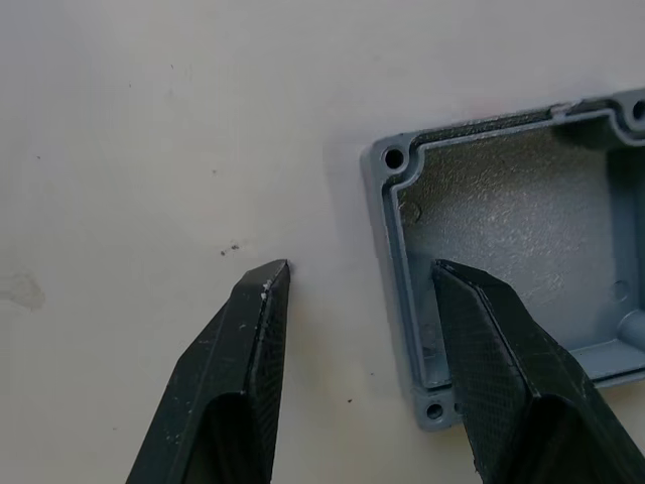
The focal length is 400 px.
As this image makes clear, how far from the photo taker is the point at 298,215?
10.5 centimetres

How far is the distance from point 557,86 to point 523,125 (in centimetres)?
2.0

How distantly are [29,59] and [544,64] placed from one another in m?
0.129

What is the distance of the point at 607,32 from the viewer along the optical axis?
0.102 metres

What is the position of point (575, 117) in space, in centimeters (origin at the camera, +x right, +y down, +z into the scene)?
(6.0, -2.9, 9.3)

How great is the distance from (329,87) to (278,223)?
0.037m

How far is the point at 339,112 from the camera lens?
3.97 inches

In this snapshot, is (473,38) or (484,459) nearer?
(484,459)

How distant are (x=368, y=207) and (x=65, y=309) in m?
0.084

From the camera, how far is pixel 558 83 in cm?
10.2

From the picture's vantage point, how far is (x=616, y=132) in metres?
0.094

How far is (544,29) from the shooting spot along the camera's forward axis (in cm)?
10.1

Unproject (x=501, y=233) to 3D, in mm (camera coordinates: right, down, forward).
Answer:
(44, -2, 98)

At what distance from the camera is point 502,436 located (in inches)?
2.46

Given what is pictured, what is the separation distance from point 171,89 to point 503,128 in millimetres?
82

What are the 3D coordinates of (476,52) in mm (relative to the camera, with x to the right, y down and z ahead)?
(40, -48, 101)

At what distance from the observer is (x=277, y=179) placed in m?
0.102

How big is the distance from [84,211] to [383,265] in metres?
0.078

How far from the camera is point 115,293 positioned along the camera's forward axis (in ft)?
0.339

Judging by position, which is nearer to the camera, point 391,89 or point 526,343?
point 526,343
